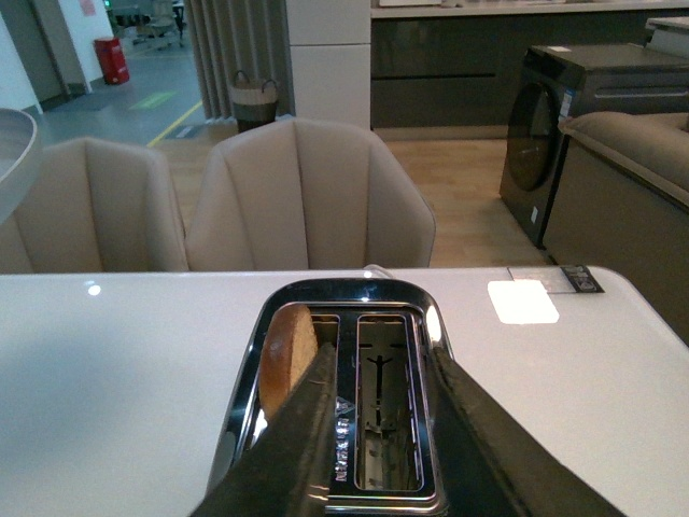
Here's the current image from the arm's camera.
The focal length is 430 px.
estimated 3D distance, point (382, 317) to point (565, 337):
38.2 centimetres
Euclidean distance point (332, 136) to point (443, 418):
83.9 centimetres
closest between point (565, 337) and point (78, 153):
point (565, 337)
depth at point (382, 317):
34.4 centimetres
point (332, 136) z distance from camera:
87.2 centimetres
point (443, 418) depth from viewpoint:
8.6 centimetres
